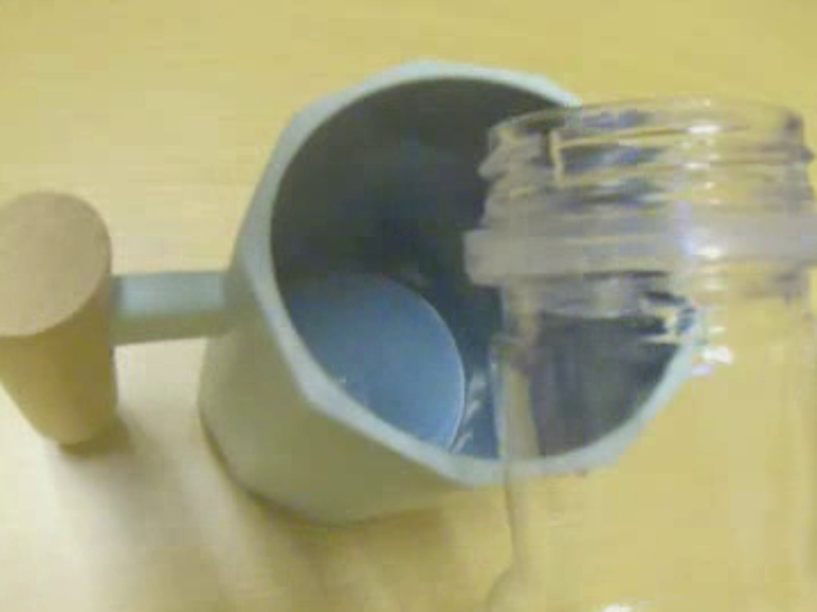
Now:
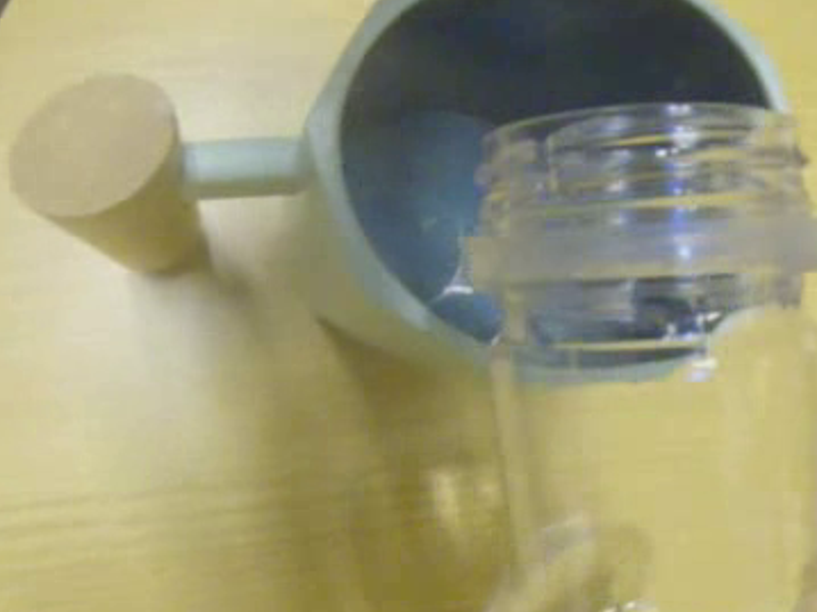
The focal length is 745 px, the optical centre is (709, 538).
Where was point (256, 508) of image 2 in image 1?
out of view
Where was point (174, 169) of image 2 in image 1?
[108, 295]
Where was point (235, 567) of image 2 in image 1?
out of view
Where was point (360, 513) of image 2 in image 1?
out of view
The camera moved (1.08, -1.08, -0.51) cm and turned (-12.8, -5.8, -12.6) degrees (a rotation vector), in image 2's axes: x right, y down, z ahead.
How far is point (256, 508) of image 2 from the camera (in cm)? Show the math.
Same point in image 1: out of view, so can't triangulate
Depth ≈ 19.9 cm
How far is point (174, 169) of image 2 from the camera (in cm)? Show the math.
Same point in image 1: (108, 295)
Lens distortion: too large to triangulate
Depth ≈ 8.1 cm
